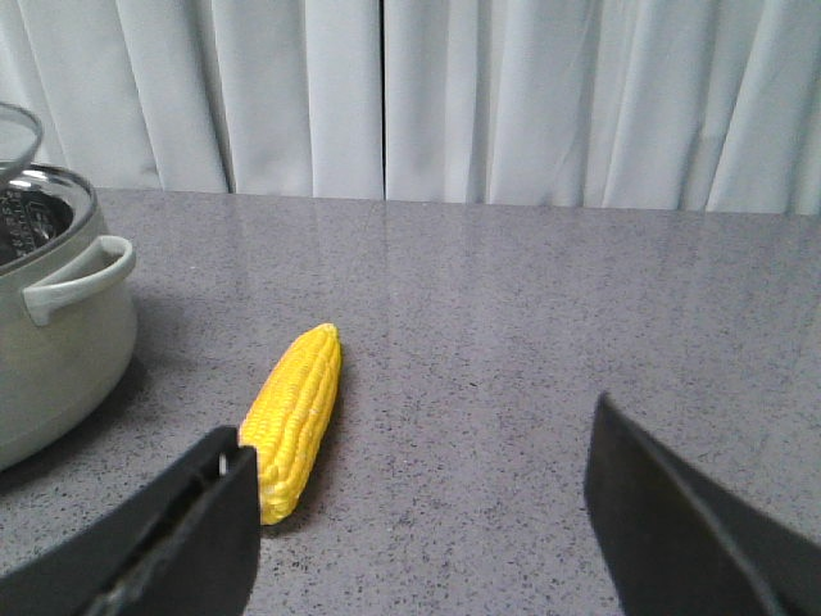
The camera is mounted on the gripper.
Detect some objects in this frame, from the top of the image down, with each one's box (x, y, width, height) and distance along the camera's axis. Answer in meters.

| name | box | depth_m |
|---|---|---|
| white curtain | [0, 0, 821, 213] | 0.691 |
| gray pot | [0, 164, 136, 306] | 0.369 |
| yellow corn cob | [239, 323, 102, 202] | 0.362 |

